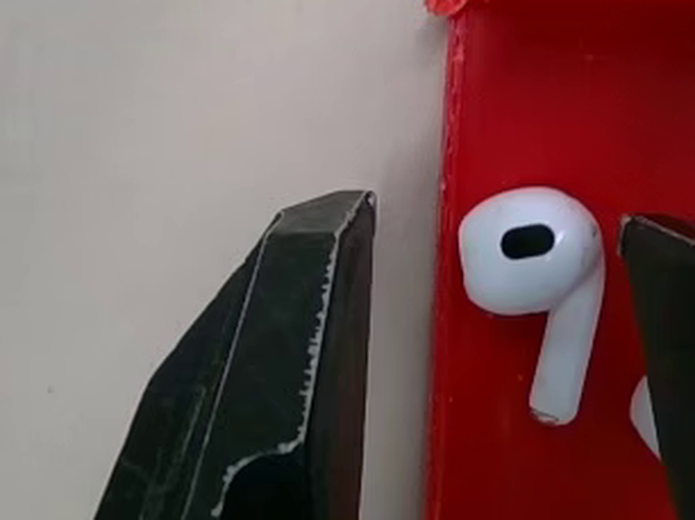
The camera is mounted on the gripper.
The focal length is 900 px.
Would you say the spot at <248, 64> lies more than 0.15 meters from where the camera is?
Nope.
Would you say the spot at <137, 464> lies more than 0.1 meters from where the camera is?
Nope.
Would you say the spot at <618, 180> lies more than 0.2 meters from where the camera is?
Nope.
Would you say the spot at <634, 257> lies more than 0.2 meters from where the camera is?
Nope.
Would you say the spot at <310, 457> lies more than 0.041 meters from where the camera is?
Yep.
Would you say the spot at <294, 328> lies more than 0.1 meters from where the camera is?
Nope.
